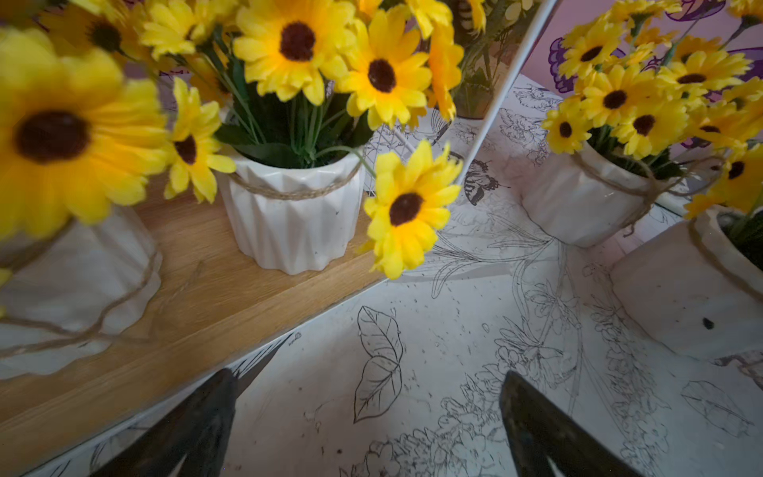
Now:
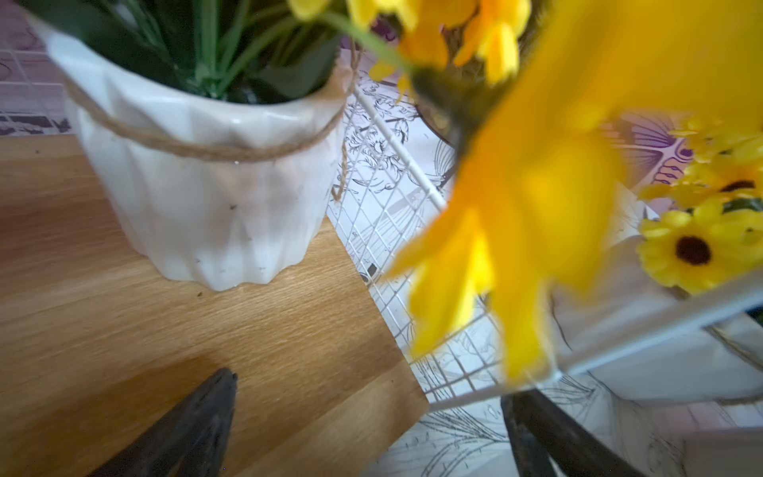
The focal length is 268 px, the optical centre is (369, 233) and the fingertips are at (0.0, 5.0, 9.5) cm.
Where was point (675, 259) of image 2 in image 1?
[560, 137]
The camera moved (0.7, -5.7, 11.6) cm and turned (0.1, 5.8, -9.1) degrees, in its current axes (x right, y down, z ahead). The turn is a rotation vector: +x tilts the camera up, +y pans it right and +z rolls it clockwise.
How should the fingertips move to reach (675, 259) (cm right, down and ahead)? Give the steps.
Match in image 1: (560, 137)
Lens distortion: small
With the camera's turn undone = (560, 137) rotated by (-0.1, -5.8, 9.1) degrees = (533, 171)
Parallax in x = 533 - 675 = -142 px
Pixels from centre = 533 - 369 = 164 px
Depth = (focal length · move right - pixels from centre · move ahead) / parallax = (268 · 0.7 - 164 · 11.6) / (-142) = (187.6 - 1902.4) / (-142) = -1714.8 / (-142) = 12.1 cm
Right of the camera = (x - centre x) · depth / focal length = (675 - 369) · 12.1 / 268 = 13.8 cm
Down from the camera = (y - centre y) · depth / focal length = (259 - 233) · 12.1 / 268 = 1.2 cm
From the fingertips = (right, down, depth) - fingertips = (13.8, 1.2, 12.1) - (0.0, 5.0, 9.5) = (13.8, -3.8, 2.6) cm
Between the fingers? no
